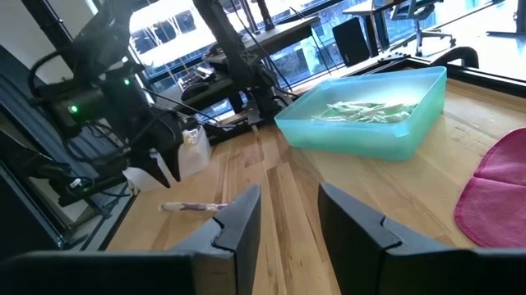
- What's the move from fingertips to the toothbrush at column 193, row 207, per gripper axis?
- left by 14.3 centimeters, then down by 20.8 centimeters, then forward by 30.5 centimeters
